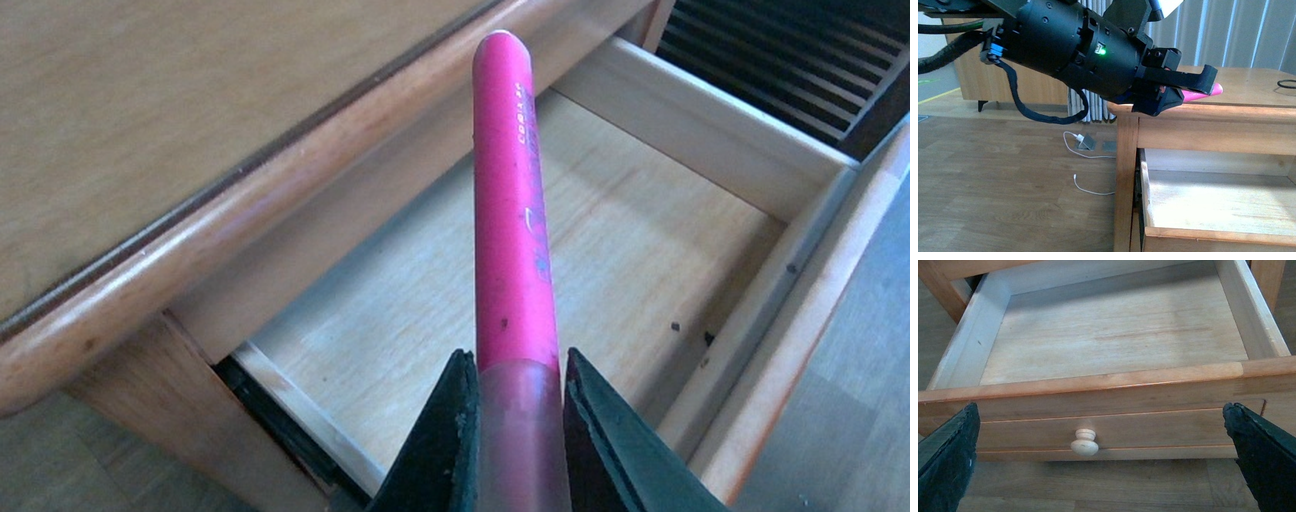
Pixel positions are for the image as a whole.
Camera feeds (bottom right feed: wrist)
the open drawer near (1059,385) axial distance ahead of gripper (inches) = 4.6
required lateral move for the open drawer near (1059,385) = left
